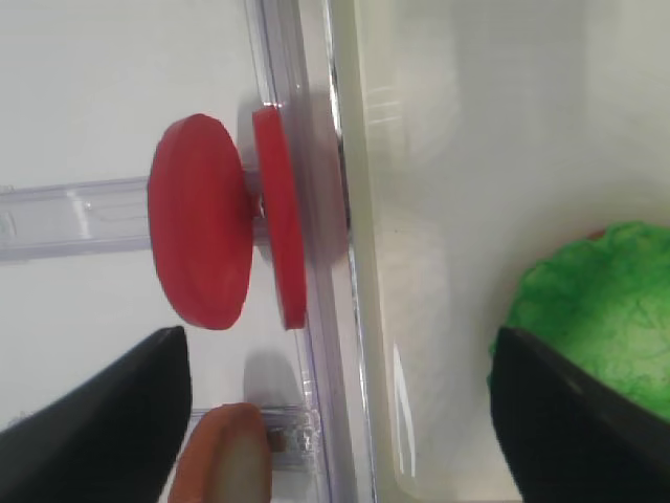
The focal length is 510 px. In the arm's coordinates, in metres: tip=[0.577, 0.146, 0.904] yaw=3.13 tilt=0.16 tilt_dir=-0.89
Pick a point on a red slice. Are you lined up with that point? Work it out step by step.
Red slice: at (201, 212)
Going straight down, the gripper lands at: (362, 224)
Offset right in the image ≈ -0.053 m
Offset up in the image ≈ 0.019 m
Image right, in the arm's axes = (cos(yaw), sin(yaw)) = (cos(3.13), sin(3.13)) = (-1.000, 0.012)
Image up, in the arm's axes = (-sin(yaw), cos(yaw)) = (-0.012, -1.000)
Move = offset right * image right + offset up * image up = -0.053 * (-1.000, 0.012) + 0.019 * (-0.012, -1.000) = (0.053, -0.020) m
Goal = tip + move = (0.577, 0.146) + (0.053, -0.020) = (0.630, 0.126) m
Length of the move = sqrt(0.053^2 + (-0.020)^2) = 0.057 m
Lined up (within 0.02 m)? 0.057 >= 0.02, so no
